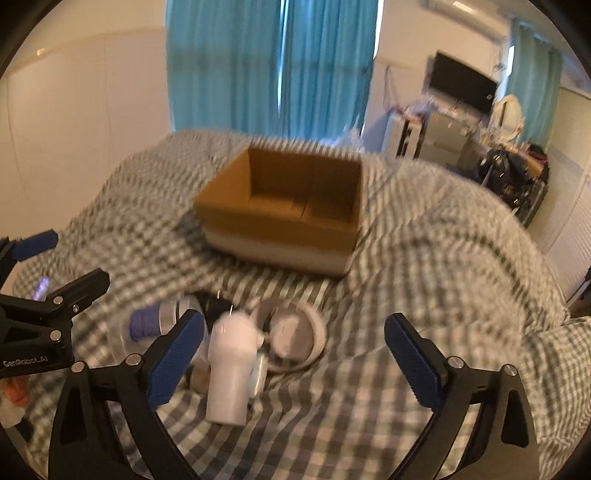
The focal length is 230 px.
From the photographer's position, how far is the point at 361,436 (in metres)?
0.10

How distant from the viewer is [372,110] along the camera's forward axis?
6.245 feet

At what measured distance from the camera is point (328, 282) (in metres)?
0.32

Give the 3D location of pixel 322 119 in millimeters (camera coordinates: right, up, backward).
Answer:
(285, 1376, -2156)

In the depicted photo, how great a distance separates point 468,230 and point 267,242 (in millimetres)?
305

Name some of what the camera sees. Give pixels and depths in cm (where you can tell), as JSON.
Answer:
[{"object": "white cylinder", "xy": [231, 369], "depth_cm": 16.1}, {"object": "box", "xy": [284, 210]}, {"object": "bed", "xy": [424, 258], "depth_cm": 25.7}]

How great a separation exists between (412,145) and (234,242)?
1.92m

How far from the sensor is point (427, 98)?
1.57 meters

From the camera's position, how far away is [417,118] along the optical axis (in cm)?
153.0

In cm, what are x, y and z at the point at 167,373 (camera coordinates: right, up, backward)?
(-4.7, -4.6, -6.5)

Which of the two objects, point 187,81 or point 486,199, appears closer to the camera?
point 486,199

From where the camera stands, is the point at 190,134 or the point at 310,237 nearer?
the point at 310,237

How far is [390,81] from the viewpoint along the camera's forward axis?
1626 mm

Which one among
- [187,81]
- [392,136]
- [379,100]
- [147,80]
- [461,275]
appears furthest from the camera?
[379,100]

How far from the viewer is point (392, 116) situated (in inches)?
62.96

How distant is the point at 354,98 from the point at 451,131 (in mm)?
1034

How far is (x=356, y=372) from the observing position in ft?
0.48

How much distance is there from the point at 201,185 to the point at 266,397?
1.360 ft
